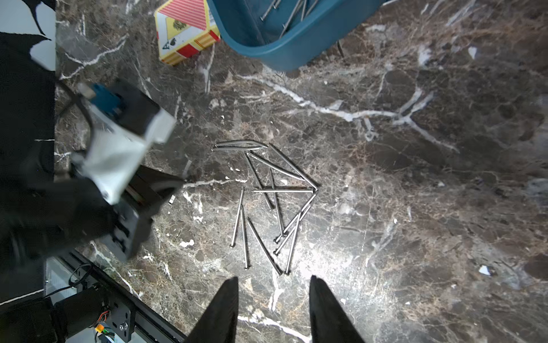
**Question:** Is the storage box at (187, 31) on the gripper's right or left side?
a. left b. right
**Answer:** a.

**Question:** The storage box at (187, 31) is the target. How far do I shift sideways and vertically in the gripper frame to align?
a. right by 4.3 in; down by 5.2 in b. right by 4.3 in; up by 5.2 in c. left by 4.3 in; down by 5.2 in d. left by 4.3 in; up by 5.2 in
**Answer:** d.

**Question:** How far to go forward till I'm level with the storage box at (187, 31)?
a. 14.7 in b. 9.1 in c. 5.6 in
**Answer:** b.

